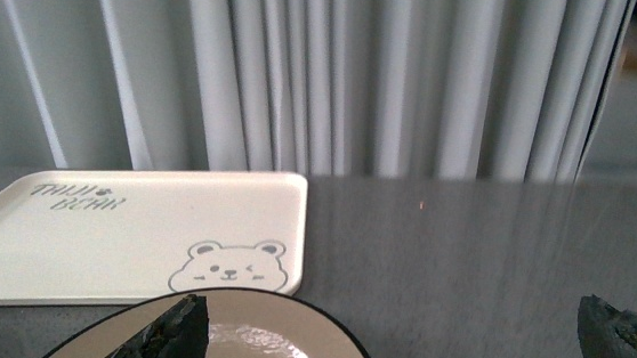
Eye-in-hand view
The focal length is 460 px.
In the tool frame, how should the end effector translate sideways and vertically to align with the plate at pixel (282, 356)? Move 5.1 cm left and 16.6 cm down.
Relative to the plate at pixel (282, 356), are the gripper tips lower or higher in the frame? In the frame, the gripper tips appear higher than the plate at pixel (282, 356).
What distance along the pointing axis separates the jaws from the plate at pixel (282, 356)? Approx. 13.4 cm.
